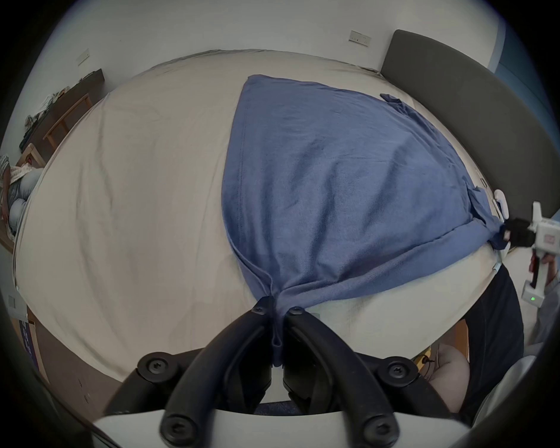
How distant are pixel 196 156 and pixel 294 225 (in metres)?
0.16

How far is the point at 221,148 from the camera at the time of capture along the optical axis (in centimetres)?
20.8

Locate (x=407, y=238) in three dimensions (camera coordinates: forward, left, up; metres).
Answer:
(0.193, -0.179, -0.020)

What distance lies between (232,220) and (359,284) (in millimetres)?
153

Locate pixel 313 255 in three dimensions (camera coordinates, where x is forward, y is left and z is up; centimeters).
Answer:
(17.1, -3.4, -3.2)

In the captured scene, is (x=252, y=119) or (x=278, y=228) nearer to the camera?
(x=278, y=228)

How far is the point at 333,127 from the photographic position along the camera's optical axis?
0.26 metres

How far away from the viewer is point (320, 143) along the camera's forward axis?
235 mm

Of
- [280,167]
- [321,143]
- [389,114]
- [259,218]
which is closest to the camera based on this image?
[259,218]

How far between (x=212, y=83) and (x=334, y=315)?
1.836ft

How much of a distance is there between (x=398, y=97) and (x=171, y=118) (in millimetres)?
915

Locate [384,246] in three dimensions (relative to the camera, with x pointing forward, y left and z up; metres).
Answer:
(0.184, -0.130, -0.028)

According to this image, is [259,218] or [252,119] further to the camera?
[252,119]

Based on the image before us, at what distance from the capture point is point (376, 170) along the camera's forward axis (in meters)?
0.22

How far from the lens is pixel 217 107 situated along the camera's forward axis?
0.843 feet

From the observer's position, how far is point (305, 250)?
0.563 ft

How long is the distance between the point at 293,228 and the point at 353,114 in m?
0.30

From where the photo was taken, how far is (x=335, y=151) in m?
0.23

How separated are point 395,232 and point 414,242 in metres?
0.04

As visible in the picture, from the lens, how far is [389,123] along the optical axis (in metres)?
0.30

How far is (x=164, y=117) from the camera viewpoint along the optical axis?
0.782 ft

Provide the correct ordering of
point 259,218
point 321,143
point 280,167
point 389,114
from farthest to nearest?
point 389,114, point 321,143, point 280,167, point 259,218

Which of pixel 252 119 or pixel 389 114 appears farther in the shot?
pixel 389 114
